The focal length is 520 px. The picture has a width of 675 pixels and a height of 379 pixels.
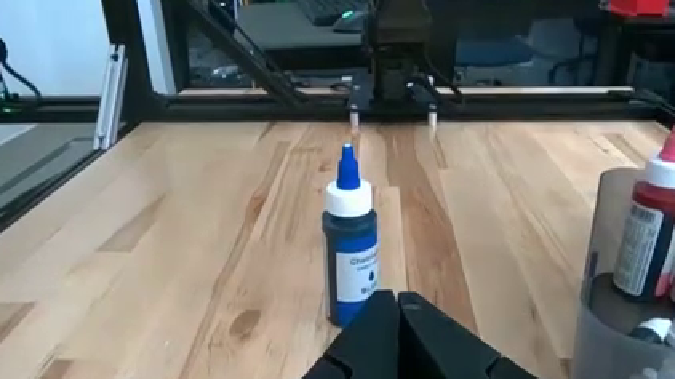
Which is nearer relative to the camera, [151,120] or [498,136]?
[498,136]

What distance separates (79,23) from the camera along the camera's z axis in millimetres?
3530

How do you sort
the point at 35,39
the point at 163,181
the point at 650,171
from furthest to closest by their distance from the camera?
the point at 35,39 > the point at 163,181 > the point at 650,171

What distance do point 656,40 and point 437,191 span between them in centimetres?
274.6

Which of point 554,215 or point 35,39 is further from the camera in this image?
point 35,39

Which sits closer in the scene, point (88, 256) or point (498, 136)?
point (88, 256)

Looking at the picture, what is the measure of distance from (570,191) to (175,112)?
54.5 centimetres

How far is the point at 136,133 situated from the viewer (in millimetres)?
725

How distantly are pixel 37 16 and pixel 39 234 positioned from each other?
133.43 inches

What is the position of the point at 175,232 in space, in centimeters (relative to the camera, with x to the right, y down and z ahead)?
(-14.4, 3.9, 46.3)

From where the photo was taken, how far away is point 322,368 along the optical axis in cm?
6.9

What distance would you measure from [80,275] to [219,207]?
0.14m

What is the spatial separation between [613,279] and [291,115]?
0.50 metres

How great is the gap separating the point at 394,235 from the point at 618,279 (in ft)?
0.57

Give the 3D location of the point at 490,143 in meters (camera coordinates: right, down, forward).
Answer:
(0.190, -0.057, 0.645)

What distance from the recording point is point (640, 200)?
1.068 feet

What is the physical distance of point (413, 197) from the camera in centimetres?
51.4

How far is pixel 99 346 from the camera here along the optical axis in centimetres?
32.8

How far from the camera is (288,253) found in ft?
1.40

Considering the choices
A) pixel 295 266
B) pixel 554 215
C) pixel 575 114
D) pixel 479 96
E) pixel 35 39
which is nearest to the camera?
pixel 295 266

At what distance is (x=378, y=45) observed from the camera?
67.6cm

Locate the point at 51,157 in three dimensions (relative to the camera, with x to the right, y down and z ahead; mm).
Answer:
(-349, -38, 642)

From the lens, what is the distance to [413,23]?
0.65 m
